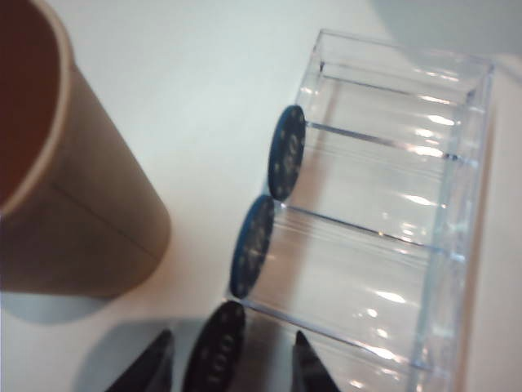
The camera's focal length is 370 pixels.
the blue chip at (287, 149) lateral side: right
TCP lateral offset to the tan paper cup (millimeters): left: 37
the tan paper cup distance from lens (millimeters): 95
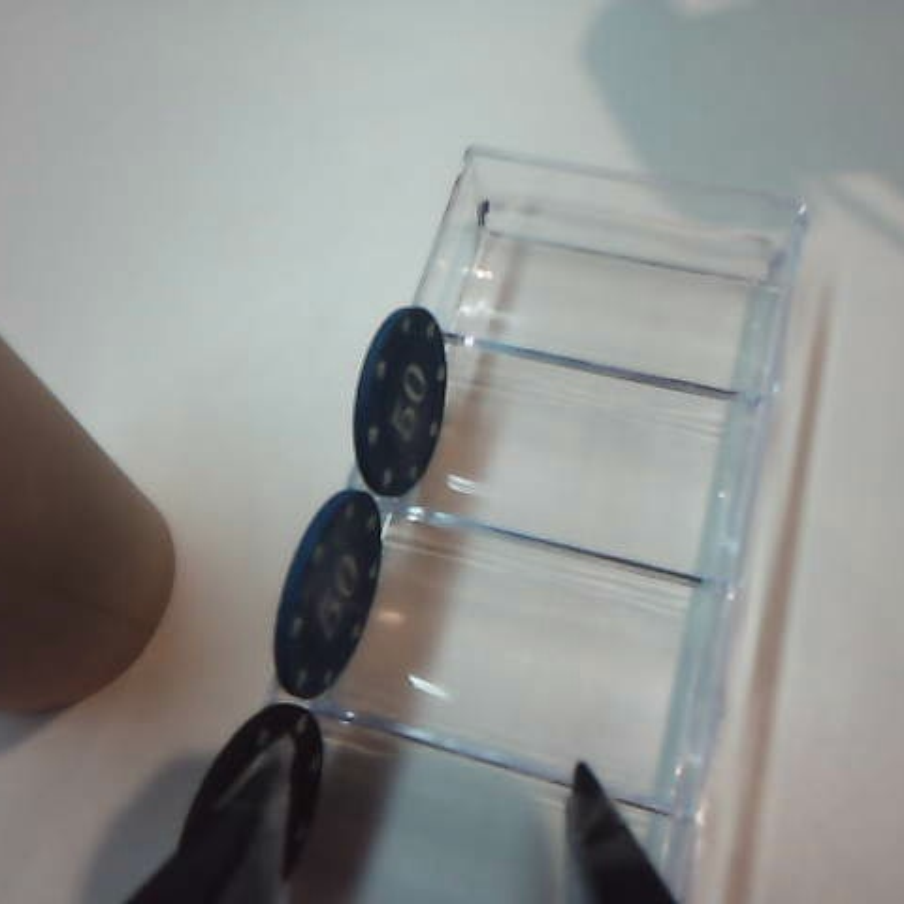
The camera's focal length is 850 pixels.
the blue chip at (403, 377) lateral side: left
the blue chip at (403, 377) distance from lens (millimeters): 166
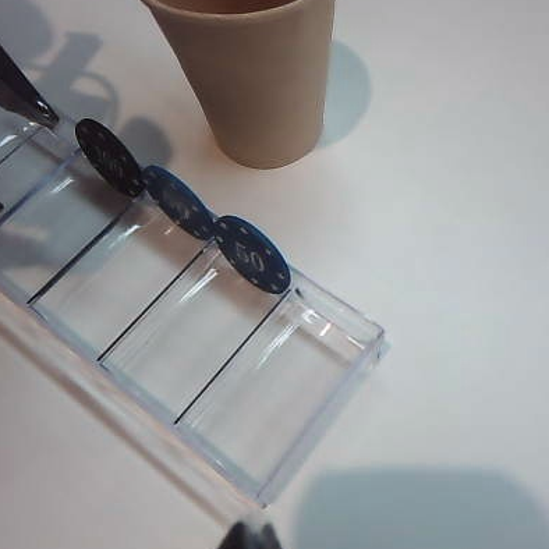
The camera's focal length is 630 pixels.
the blue chip at (250, 251) lateral side: left
the tan paper cup distance from lens (millimeters): 209
